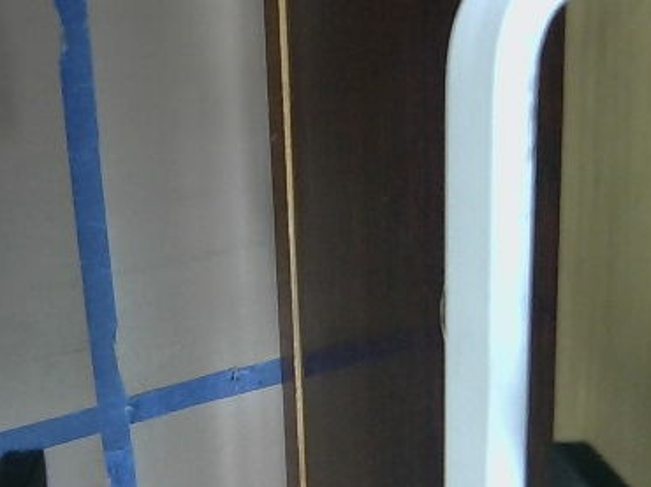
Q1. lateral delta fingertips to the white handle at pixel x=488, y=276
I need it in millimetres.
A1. Right 28 millimetres.

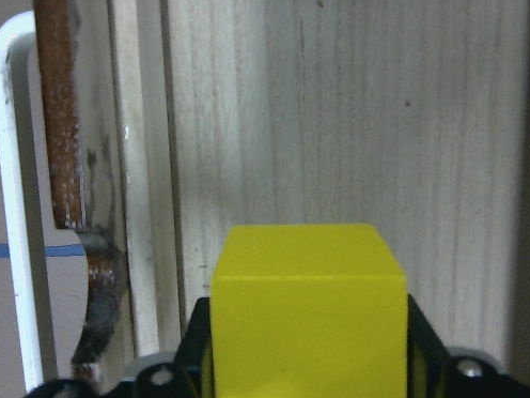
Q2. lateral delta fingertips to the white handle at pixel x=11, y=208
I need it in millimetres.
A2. Left 103 millimetres.

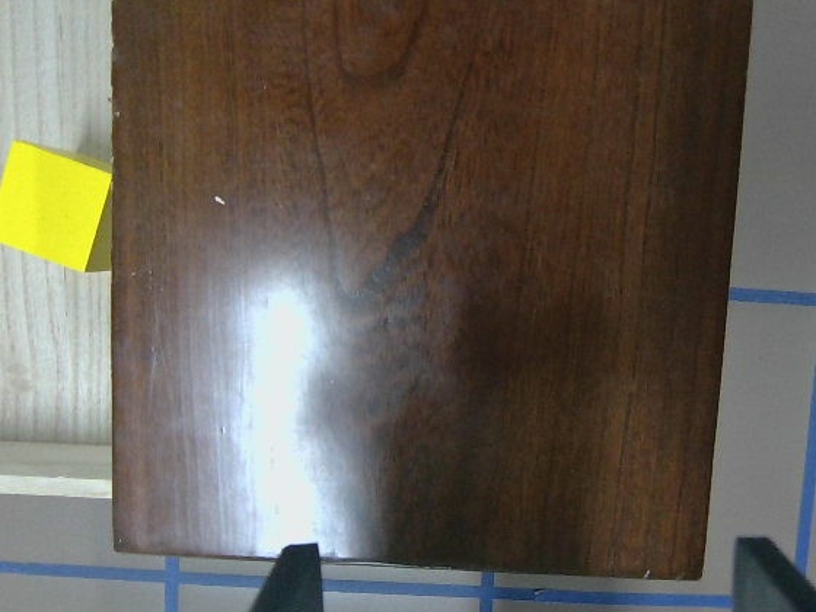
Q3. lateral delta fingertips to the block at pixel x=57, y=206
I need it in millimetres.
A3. Left 210 millimetres.

